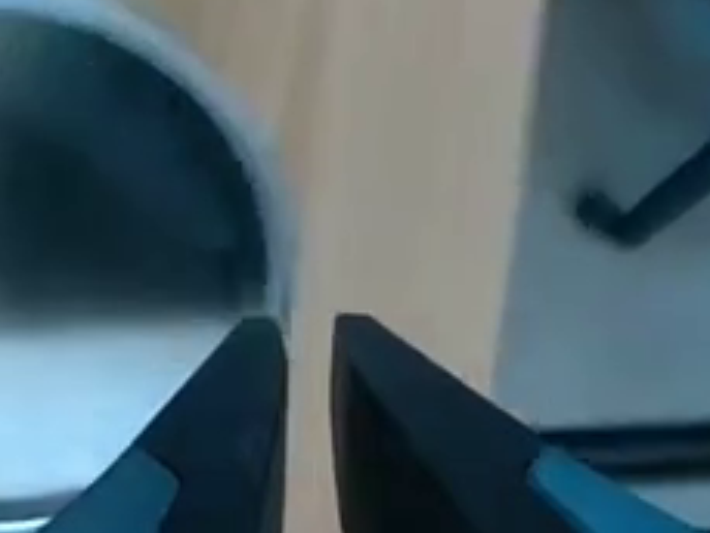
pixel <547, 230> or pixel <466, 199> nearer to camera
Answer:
Pixel <466, 199>
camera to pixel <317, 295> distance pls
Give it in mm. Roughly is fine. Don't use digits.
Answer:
Two hundred twenty-seven millimetres
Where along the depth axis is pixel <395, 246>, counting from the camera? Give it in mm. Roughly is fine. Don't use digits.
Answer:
Two hundred twenty-eight millimetres
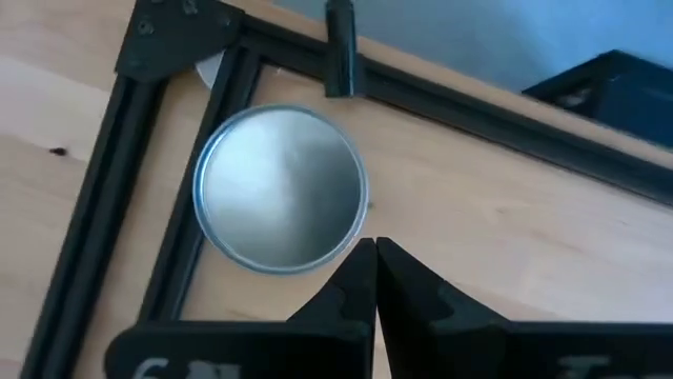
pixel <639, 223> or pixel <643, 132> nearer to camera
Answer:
Pixel <639, 223>
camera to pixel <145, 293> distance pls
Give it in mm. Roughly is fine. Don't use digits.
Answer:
Two hundred ten millimetres
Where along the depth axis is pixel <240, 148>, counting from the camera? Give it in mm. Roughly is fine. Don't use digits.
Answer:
One hundred thirty-one millimetres
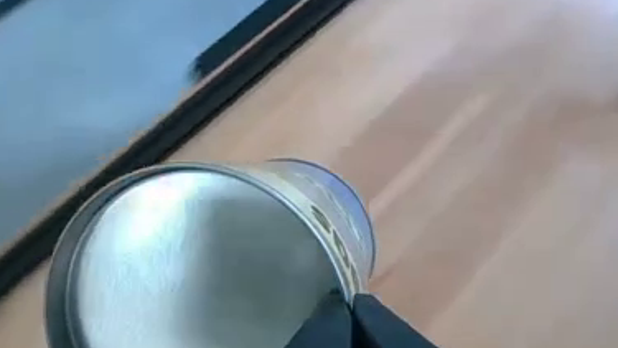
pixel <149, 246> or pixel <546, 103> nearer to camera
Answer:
Pixel <149, 246>
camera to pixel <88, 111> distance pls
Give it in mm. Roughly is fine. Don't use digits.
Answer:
One thousand four hundred forty-nine millimetres
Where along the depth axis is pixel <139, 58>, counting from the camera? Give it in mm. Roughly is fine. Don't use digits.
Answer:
One thousand five hundred forty-three millimetres
